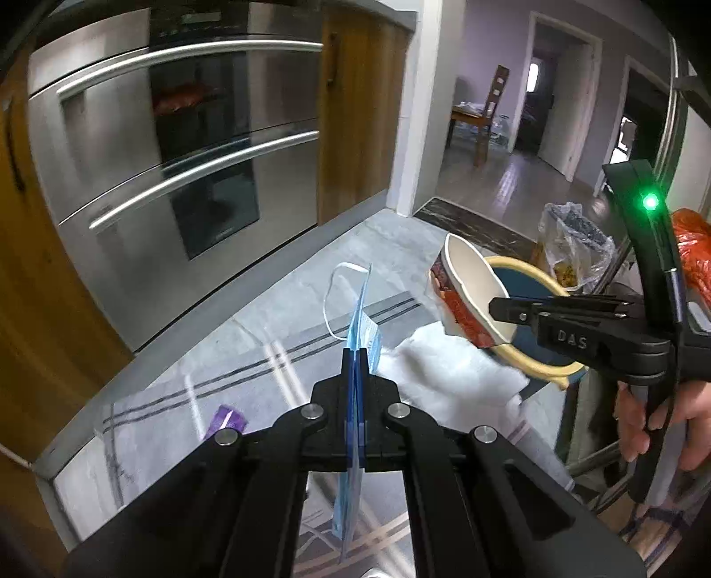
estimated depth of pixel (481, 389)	31.1 cm
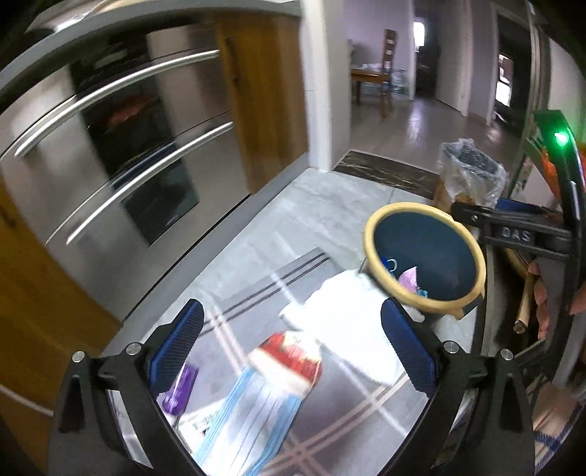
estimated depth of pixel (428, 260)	48.7 cm
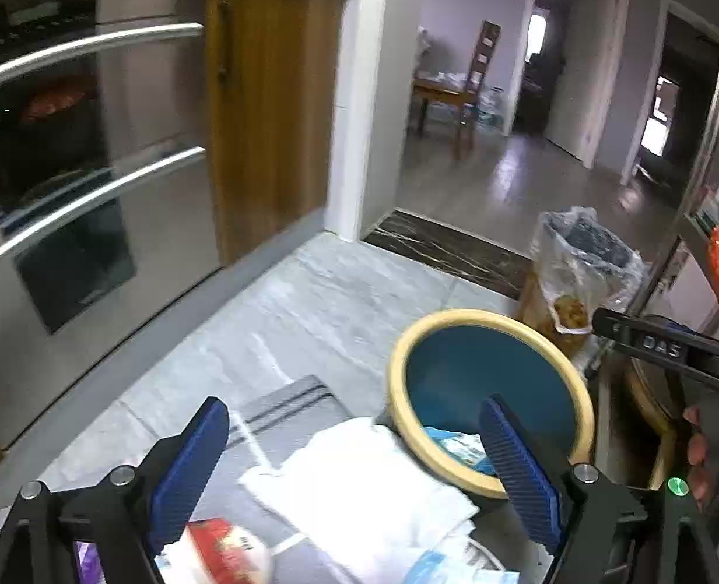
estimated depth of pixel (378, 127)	92.5 cm
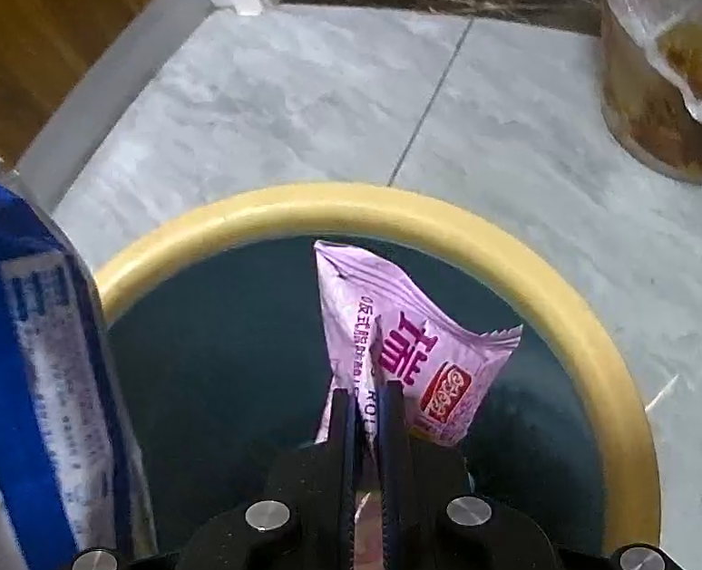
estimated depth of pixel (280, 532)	7.5 cm
